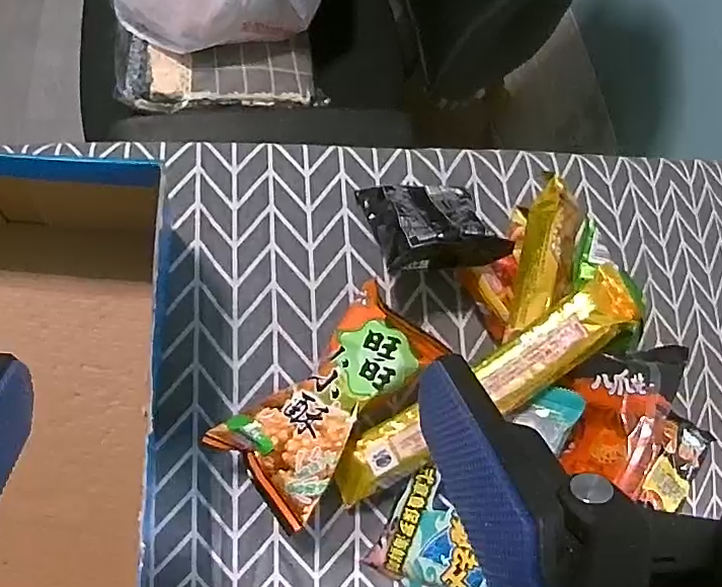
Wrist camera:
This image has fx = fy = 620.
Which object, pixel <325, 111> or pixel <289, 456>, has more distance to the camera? pixel <325, 111>
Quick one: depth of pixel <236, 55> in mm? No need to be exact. 672
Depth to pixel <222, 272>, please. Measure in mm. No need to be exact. 426
